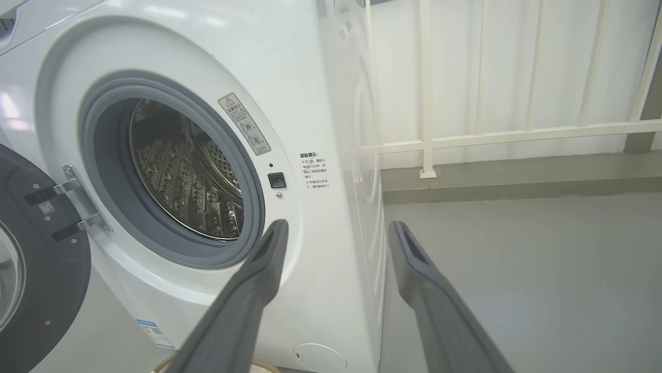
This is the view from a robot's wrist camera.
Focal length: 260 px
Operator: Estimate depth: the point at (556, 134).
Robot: 98.9 cm
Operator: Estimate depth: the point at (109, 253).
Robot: 50.4 cm
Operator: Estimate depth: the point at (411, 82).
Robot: 109.8 cm
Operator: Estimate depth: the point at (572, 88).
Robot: 93.2 cm
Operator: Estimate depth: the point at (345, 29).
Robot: 33.9 cm
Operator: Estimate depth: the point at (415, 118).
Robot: 115.7 cm
